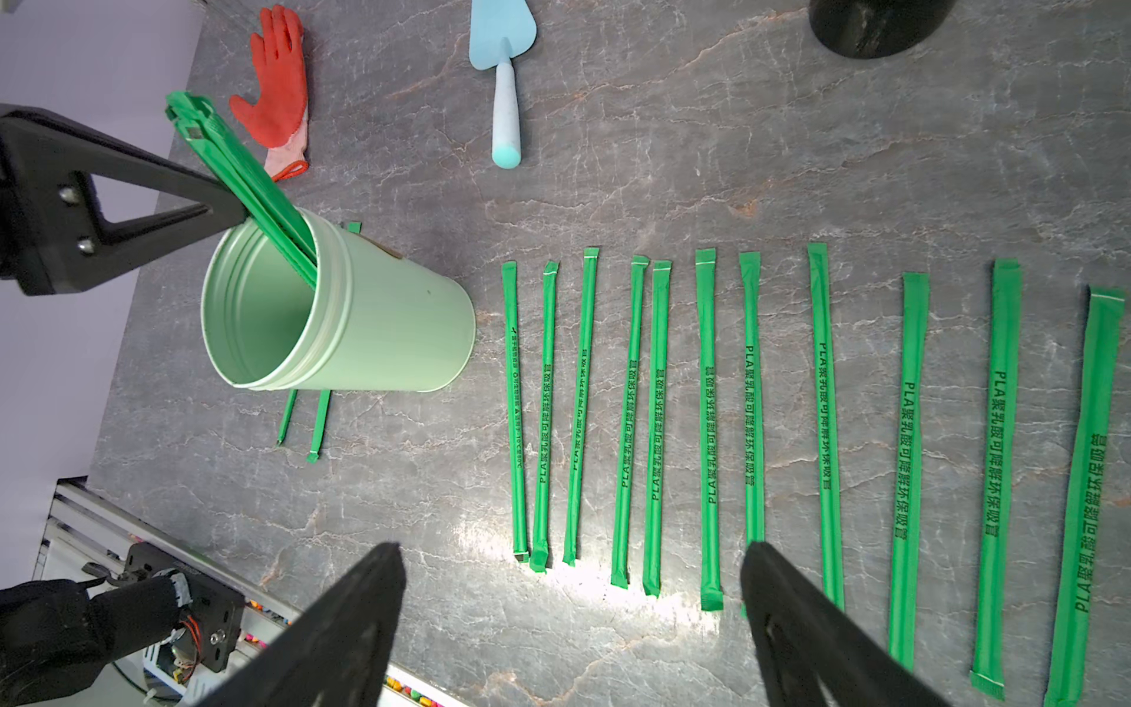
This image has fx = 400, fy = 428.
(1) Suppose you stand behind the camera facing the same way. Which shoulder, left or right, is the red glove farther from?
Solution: Right.
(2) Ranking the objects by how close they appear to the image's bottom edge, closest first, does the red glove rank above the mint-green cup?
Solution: No.
